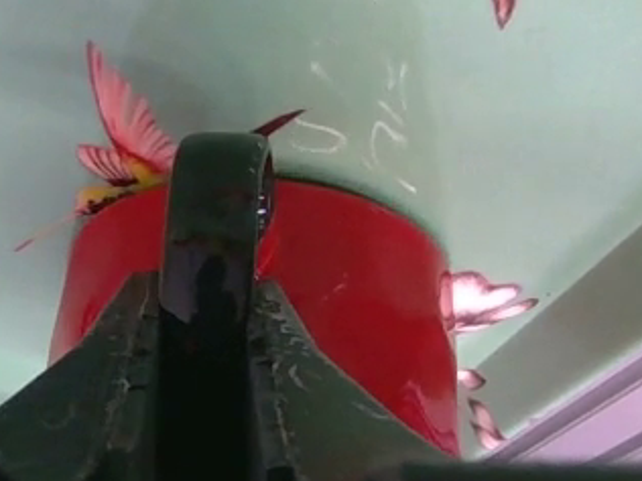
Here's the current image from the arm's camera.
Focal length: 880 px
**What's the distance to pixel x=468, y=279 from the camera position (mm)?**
207

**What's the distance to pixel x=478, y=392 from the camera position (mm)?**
253

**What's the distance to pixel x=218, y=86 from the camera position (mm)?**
151

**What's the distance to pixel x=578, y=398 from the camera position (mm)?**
266

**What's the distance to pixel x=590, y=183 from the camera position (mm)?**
175

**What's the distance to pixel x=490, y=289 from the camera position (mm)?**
210

